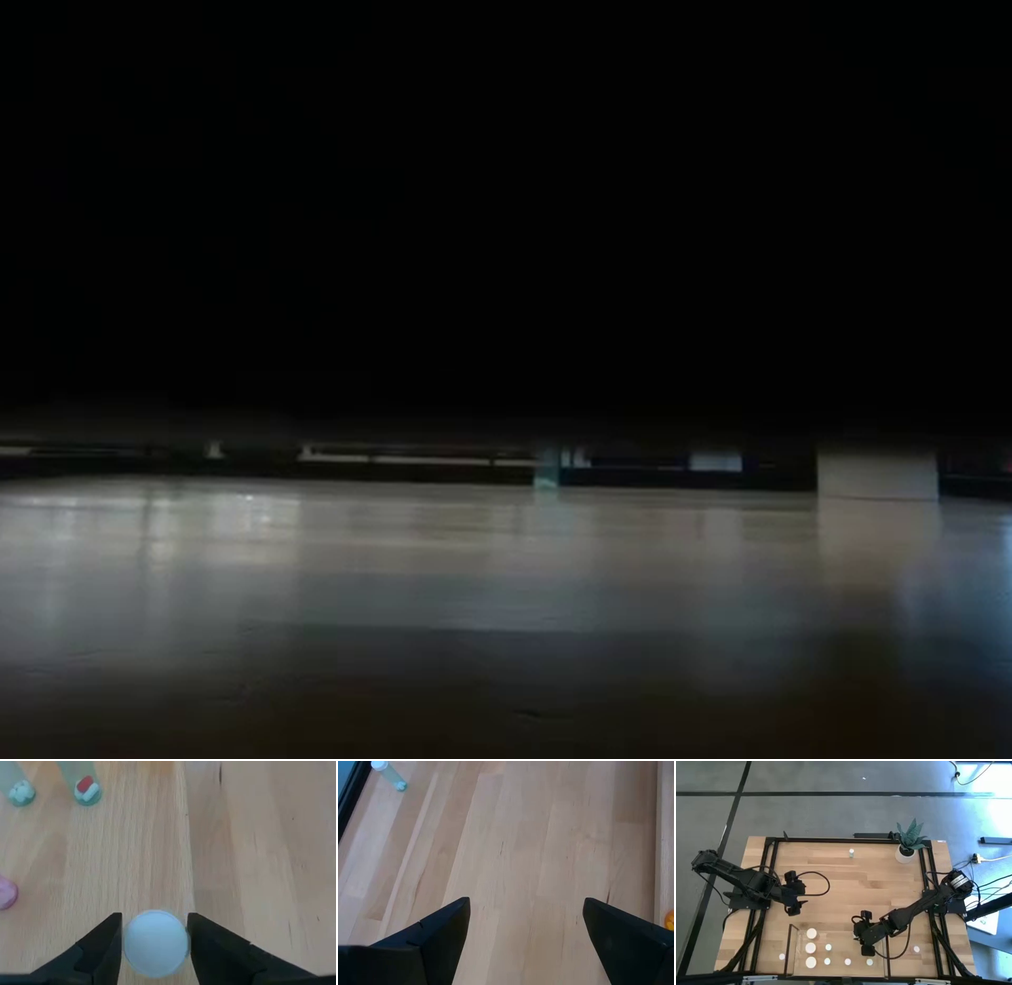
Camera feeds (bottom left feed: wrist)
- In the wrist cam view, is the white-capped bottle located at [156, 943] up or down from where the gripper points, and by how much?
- down 2 millimeters
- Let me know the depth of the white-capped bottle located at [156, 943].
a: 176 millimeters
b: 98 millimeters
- b
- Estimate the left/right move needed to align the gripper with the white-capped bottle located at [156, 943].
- left 3 millimeters
